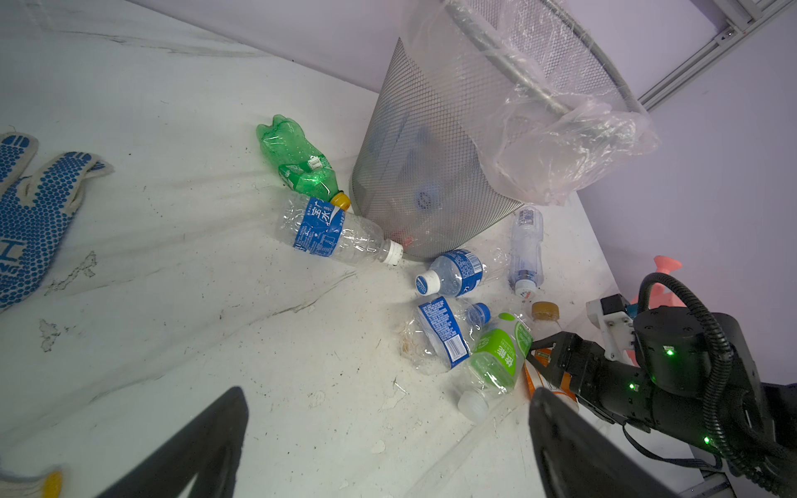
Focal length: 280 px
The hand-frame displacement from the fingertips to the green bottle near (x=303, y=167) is 4.8 inches left, 0.0 inches up and 13.6 inches forward.
